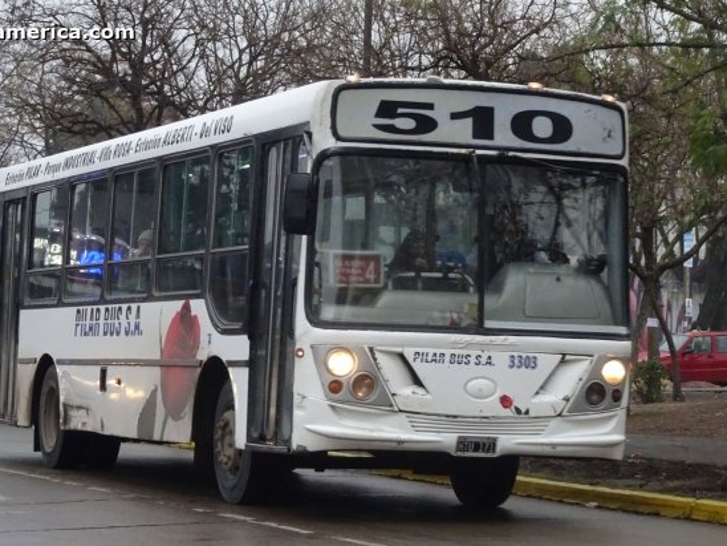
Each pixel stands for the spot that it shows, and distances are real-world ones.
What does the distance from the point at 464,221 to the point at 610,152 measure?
4.51 ft

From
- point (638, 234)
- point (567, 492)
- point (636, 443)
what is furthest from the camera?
point (638, 234)

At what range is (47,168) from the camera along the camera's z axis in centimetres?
1867

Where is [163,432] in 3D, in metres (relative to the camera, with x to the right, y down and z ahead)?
(-1.72, 1.37, 14.83)

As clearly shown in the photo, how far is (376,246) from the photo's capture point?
12337 millimetres

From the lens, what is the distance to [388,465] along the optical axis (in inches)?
522

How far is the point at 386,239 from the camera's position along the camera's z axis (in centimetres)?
1235

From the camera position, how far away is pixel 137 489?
1559cm

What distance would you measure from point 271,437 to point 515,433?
1824mm

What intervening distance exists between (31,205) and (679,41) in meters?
7.52

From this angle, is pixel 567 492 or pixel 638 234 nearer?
pixel 567 492

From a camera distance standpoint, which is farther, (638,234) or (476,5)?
(638,234)

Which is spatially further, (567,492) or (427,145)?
(567,492)

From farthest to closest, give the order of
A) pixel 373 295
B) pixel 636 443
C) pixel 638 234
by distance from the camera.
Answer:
pixel 638 234 → pixel 636 443 → pixel 373 295

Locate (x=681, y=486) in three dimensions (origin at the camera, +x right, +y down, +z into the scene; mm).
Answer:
(2916, 1960, 15784)

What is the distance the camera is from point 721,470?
54.4 ft

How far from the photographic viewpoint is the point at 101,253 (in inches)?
659

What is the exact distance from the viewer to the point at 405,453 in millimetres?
12565

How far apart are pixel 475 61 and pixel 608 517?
7037mm

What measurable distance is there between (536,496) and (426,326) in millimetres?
4571

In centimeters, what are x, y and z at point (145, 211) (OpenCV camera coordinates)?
(-200, -56, 1575)

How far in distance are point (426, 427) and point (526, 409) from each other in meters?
0.77

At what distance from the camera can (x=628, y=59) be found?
22772 millimetres
